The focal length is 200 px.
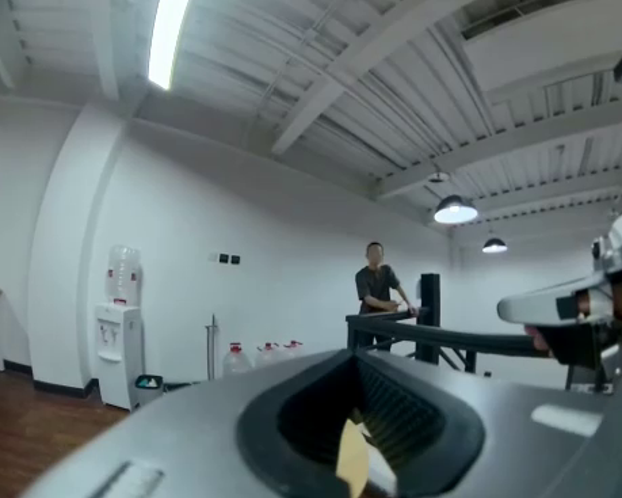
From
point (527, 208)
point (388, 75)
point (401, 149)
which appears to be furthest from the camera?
point (527, 208)

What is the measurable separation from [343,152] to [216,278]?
2.04 meters

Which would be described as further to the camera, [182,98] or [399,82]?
[182,98]

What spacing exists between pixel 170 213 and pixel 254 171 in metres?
0.93

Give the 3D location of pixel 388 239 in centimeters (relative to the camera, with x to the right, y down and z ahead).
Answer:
(125.7, -16.1, 317.5)

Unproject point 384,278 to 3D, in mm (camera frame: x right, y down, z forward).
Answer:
(636, 264, 1696)

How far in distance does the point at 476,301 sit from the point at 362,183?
3.92 m

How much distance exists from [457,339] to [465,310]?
4700 millimetres

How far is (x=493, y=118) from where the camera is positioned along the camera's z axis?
1321 millimetres

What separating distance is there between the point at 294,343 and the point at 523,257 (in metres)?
4.99

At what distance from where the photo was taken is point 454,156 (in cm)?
193.1

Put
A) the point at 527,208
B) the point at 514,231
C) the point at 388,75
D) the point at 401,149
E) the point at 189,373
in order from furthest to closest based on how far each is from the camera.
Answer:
the point at 514,231, the point at 527,208, the point at 401,149, the point at 189,373, the point at 388,75

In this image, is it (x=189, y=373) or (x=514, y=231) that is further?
(x=514, y=231)

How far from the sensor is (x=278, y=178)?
7.463ft

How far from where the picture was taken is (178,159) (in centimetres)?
173.7

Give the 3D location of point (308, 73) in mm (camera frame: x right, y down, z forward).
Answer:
(-74, -1441, 1405)

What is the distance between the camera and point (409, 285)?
339.6cm

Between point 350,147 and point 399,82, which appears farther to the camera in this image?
point 350,147

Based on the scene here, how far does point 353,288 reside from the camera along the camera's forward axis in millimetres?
2681

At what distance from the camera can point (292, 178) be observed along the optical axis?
2.36m

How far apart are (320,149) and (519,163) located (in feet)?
8.92

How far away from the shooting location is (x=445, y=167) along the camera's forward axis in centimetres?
203.6

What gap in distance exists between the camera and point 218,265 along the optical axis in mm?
1888
